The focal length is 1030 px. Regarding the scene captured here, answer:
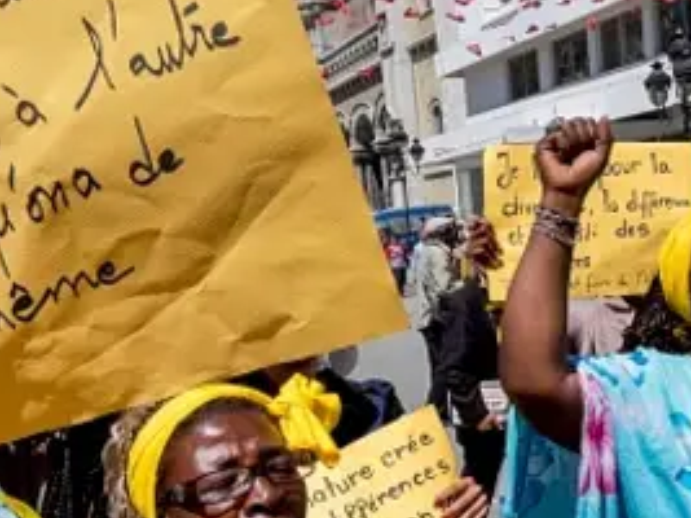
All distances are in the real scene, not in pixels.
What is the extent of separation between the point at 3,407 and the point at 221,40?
0.46m

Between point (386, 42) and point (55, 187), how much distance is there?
1820 inches

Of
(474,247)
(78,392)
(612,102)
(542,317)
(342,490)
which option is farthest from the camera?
(612,102)

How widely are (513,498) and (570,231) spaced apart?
590mm

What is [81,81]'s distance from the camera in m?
1.14

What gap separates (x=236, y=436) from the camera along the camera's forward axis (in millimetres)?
1444

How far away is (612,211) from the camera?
13.1 feet

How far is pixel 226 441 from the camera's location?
144 centimetres

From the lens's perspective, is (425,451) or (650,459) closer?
(650,459)

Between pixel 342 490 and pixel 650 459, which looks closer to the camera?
pixel 650 459

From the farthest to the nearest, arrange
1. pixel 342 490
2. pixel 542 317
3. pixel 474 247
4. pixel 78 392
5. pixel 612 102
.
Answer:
1. pixel 612 102
2. pixel 474 247
3. pixel 342 490
4. pixel 542 317
5. pixel 78 392

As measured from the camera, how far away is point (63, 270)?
1.12 m

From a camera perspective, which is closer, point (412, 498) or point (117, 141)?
point (117, 141)

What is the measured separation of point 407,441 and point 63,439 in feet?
3.06

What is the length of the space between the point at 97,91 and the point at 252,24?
18 cm

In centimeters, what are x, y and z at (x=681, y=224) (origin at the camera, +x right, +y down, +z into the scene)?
(68, -7, 207)

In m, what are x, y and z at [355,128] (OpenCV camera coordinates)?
(0.56, -6.22, 50.77)

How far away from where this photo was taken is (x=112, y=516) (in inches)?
73.0

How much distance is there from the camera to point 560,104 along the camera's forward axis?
99.2 ft

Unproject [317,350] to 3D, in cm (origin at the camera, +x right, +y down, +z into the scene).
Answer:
(-3, 10, 112)

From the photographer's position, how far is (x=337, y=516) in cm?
280

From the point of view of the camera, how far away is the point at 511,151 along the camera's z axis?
419 cm

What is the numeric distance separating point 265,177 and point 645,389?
971 millimetres
